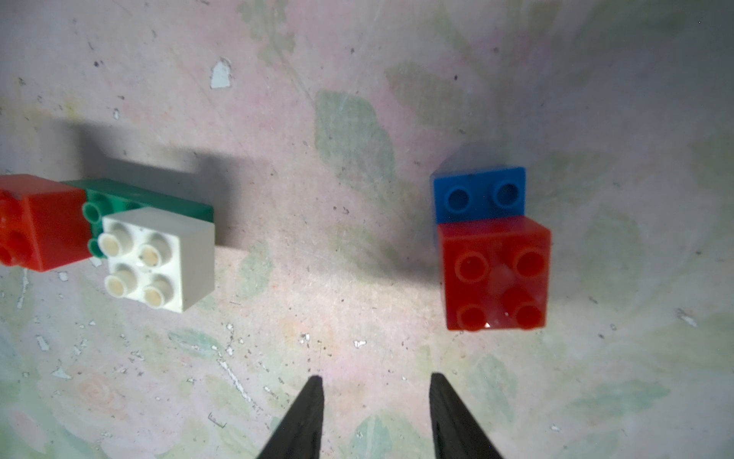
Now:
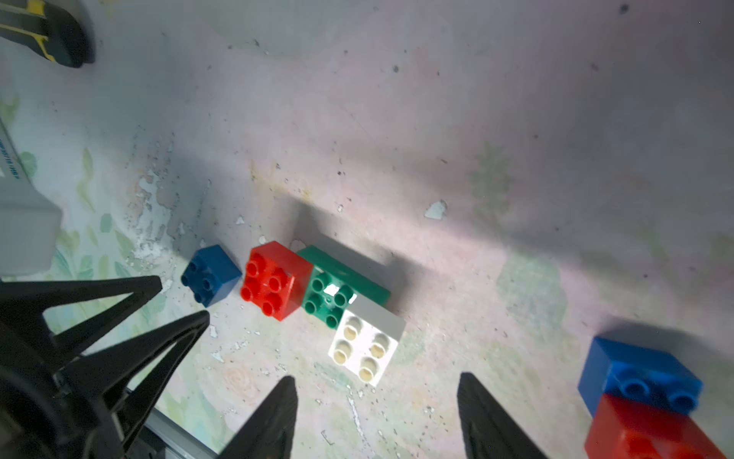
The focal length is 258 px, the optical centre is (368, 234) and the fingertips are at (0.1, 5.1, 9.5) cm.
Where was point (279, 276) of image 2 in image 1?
[9, 205]
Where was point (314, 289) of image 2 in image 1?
[91, 220]
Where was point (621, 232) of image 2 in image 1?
[416, 31]
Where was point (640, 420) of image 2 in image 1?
[466, 229]
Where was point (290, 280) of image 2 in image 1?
[25, 206]
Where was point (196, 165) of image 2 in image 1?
out of view
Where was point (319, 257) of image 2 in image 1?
[104, 185]
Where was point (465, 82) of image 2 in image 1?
out of view
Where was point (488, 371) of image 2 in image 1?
[345, 264]
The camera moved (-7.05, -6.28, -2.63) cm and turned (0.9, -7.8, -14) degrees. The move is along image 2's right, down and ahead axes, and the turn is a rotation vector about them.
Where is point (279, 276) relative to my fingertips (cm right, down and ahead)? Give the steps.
Same point in image 1: (9, 205)
Lens distortion: small
Without the rotation = (9, 205) rotated by (-0.9, 7.8, 14) degrees = (111, 144)
Shift in x = 111 - 279 = -168 px
Pixels from centre = 111 - 368 = -257 px
Depth = (focal length * move right - pixels from centre * move ahead) / shift = (258 * (-7.05) - (-257) * (-2.63)) / (-168) = (-1818.9 - 675.91) / (-168) = -2494.81 / (-168) = 14.9 cm
Right of the camera = (x - centre x) * depth / focal length = (279 - 368) * 14.9 / 258 = -5.1 cm
Down from the camera = (y - centre y) * depth / focal length = (276 - 234) * 14.9 / 258 = 2.4 cm
From the fingertips = (right, down, depth) - fingertips = (-5.1, 2.4, 14.9) - (0.1, 5.1, 9.5) = (-5.2, -2.7, 5.4) cm
Would the fingertips close on that exact spot? no
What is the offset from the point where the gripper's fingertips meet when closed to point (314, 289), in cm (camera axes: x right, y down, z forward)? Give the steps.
Same point in image 1: (91, 220)
Lens distortion: small
Without the rotation = (91, 220) rotated by (-0.9, 7.8, 14) degrees = (167, 171)
Shift in x = 167 - 314 = -147 px
Pixels from centre = 167 - 368 = -201 px
Depth = (focal length * move right - pixels from centre * move ahead) / shift = (258 * (-7.05) - (-201) * (-2.63)) / (-147) = (-1818.9 - 528.63) / (-147) = -2347.53 / (-147) = 16.0 cm
Right of the camera ≈ -3.3 cm
Down from the camera ≈ 3.2 cm
From the fingertips = (right, down, depth) - fingertips = (-3.3, 3.2, 16.0) - (0.1, 5.1, 9.5) = (-3.4, -1.9, 6.5) cm
Would the fingertips close on that exact spot? no
